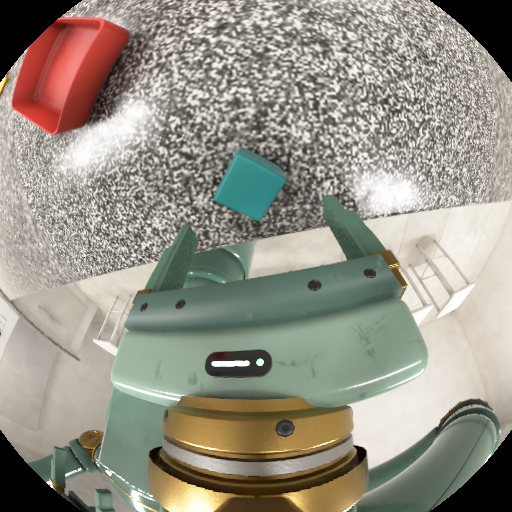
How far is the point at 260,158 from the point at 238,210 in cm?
4.5

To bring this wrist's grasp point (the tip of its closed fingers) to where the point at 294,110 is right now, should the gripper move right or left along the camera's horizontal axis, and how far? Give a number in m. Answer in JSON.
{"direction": "right", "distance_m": 0.031}

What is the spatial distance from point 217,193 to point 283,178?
4.7 cm

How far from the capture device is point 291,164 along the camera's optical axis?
0.15 meters

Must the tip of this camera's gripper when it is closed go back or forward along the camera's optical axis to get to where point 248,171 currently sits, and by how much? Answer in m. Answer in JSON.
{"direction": "back", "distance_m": 0.035}

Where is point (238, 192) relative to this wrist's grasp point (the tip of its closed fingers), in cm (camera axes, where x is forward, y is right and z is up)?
(-2.5, -1.2, 1.5)

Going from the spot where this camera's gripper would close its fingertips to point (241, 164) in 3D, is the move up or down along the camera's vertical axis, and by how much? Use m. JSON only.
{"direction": "up", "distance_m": 0.030}

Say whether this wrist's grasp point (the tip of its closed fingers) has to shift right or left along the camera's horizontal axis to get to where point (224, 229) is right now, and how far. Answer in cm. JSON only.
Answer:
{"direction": "left", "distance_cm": 3.3}

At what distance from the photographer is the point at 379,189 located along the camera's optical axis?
0.16 meters

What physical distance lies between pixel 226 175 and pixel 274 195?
1.43 inches

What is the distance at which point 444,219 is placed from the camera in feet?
3.51

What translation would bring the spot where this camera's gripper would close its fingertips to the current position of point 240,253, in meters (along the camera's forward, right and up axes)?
(0.501, -0.054, -0.021)

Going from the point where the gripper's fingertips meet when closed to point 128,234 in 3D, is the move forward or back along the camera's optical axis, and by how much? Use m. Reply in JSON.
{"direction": "forward", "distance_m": 0.041}

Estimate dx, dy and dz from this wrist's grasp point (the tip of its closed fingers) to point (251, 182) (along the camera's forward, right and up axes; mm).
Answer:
(-30, -3, 20)

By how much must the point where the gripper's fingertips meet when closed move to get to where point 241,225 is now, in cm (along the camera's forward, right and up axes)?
(3.8, -1.5, 0.1)

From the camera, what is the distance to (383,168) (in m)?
0.14

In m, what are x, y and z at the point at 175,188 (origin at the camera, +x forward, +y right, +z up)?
(0.159, -0.077, 0.065)

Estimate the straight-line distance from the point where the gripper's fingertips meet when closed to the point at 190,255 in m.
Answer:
0.06

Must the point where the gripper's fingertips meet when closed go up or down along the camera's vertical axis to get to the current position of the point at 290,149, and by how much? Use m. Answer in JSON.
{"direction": "up", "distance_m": 0.061}

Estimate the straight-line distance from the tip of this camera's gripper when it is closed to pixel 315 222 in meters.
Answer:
0.07
